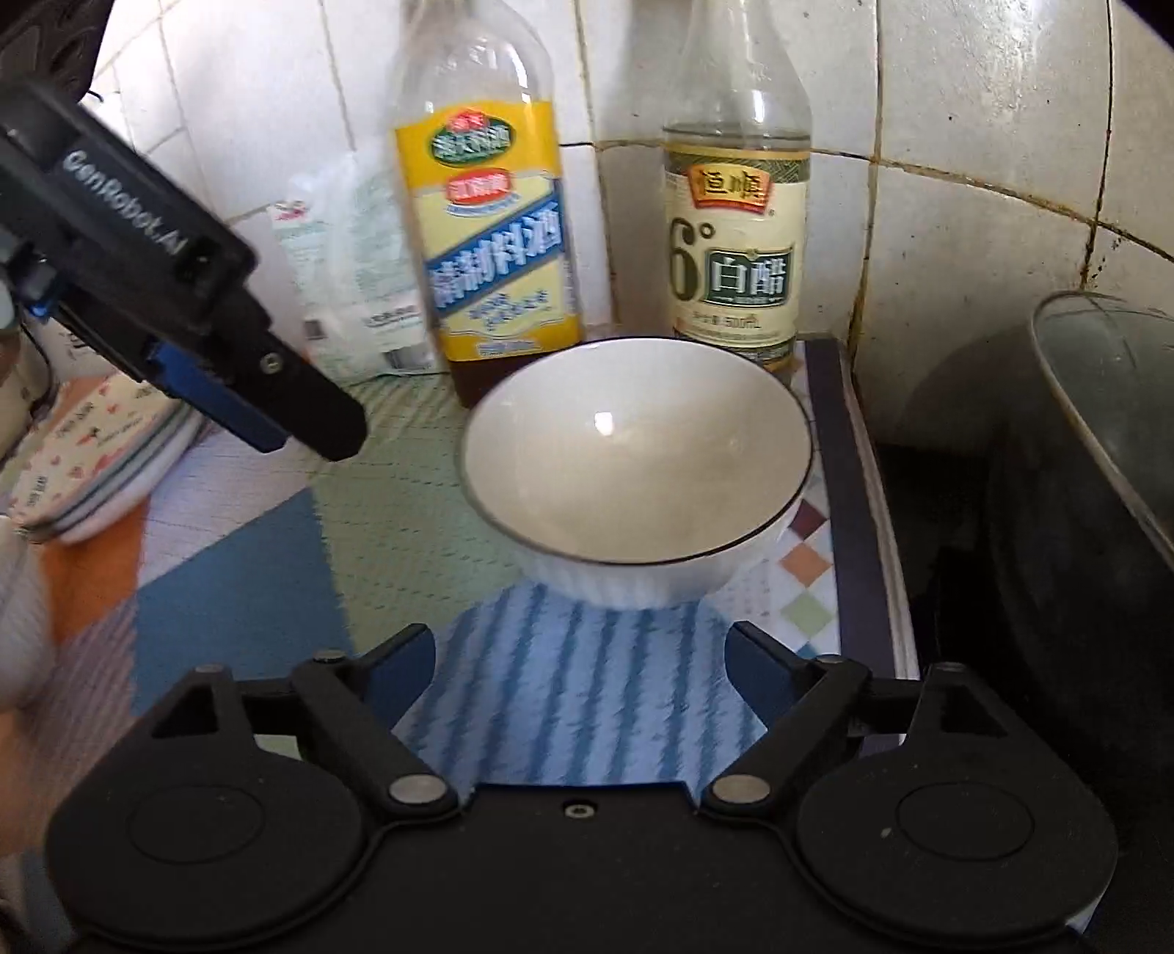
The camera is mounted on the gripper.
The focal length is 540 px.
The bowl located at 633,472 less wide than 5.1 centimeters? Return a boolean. False
